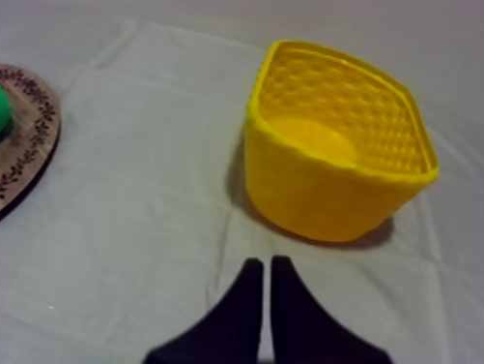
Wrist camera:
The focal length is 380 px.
Give me the depth of the basket. -> 272 mm
I'm about to grab the basket. How wide is it? -> 157 mm
